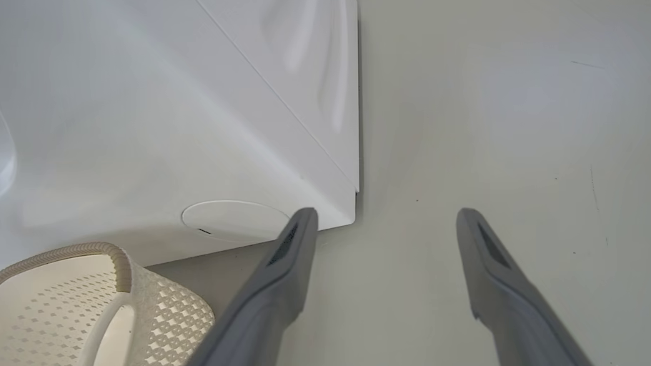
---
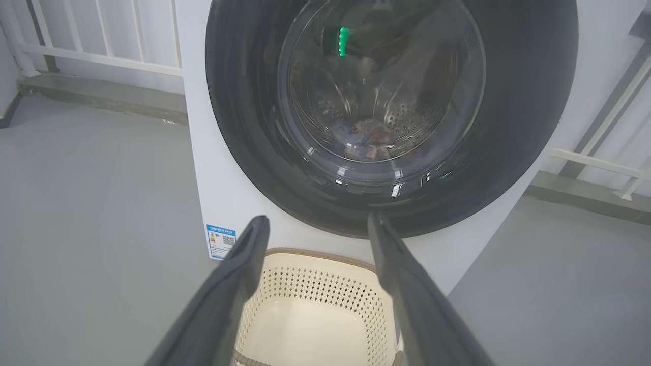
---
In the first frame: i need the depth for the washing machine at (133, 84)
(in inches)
8.4 in.
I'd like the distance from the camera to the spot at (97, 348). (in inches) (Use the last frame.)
16.1 in.
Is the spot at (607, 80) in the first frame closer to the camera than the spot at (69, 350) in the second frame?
Yep.
